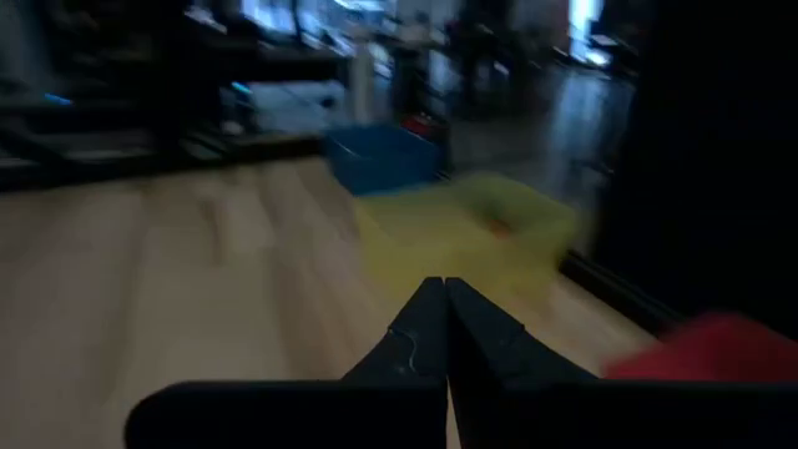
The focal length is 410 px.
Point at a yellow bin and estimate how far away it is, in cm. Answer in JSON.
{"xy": [471, 228], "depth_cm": 47.1}
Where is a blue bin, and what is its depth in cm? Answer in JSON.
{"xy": [383, 161], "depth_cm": 53.3}
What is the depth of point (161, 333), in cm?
31.7
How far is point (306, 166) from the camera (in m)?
0.69
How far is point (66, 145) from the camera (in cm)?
79.9
